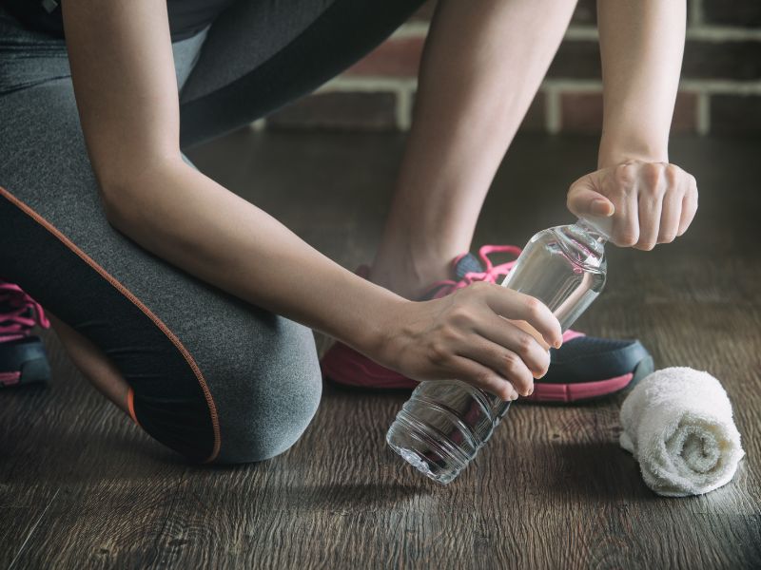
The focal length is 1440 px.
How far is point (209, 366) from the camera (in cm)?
99.4
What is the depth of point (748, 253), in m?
1.456
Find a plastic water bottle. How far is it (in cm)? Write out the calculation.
Pixel: (478, 410)
Endpoints: (413, 465), (601, 218)
Apparent size = √((601 − 413)² + (465 − 218)²) = 310 px
Actual size ≈ 21.6 cm
Distance from the camera = focal length × actual size ÷ apparent size = 1440 × 21.6 ÷ 310 = 100.3 cm
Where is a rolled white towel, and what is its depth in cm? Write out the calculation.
Pixel: (681, 432)
Endpoints: (654, 371), (707, 491)
Apparent size = √((707 − 654)² + (491 − 371)²) = 131 px
Actual size ≈ 8.9 cm
Distance from the camera = focal length × actual size ÷ apparent size = 1440 × 8.9 ÷ 131 = 97.8 cm
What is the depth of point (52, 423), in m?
1.097
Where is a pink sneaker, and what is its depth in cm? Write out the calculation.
Pixel: (566, 362)
Endpoints: (335, 342), (652, 359)
Apparent size = √((652 − 335)² + (359 − 342)²) = 317 px
Actual size ≈ 24.5 cm
Distance from the camera = focal length × actual size ÷ apparent size = 1440 × 24.5 ÷ 317 = 111.3 cm
